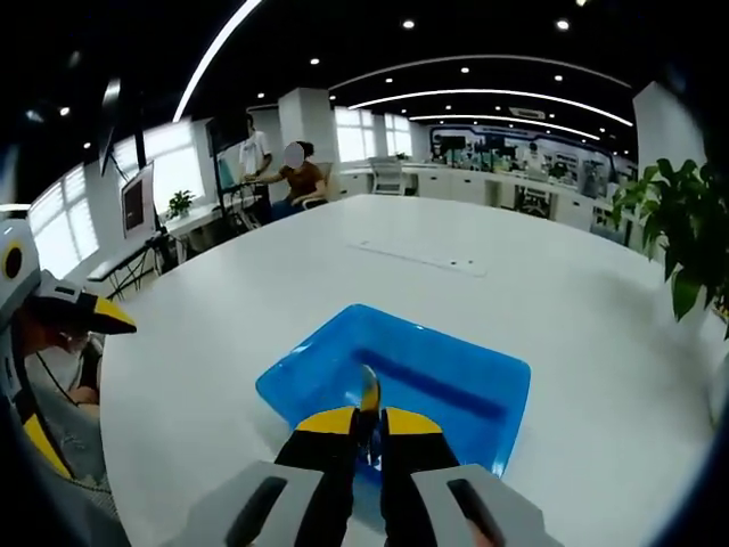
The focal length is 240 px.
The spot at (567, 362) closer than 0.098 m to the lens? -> no
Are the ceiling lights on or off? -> Switched on
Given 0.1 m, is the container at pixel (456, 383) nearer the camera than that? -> no
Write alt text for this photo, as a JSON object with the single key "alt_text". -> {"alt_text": "Wide-angle view of a gripper with yellow-tipped fingers over a blue tray on a white table, with people in the room behind"}
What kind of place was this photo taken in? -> It was taken in a large, open-plan office or lab with desks and windows.
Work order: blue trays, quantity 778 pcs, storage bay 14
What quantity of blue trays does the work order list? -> 778 pcs
